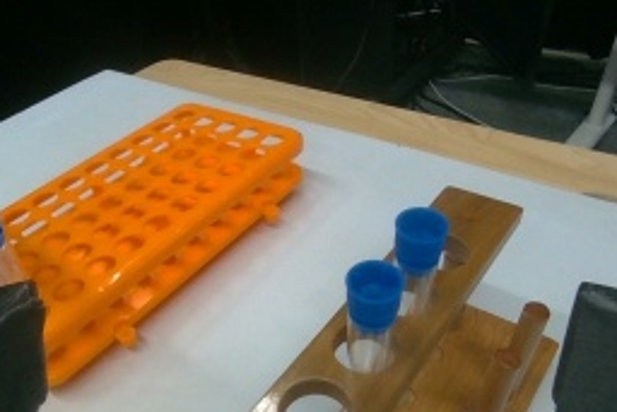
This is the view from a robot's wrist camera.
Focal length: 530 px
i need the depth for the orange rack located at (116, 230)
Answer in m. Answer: ~0.322 m
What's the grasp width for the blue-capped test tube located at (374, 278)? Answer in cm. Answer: ~1.3 cm
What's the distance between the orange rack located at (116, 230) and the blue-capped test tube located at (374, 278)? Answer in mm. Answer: ~207 mm
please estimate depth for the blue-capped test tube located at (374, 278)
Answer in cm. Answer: ~15.3 cm
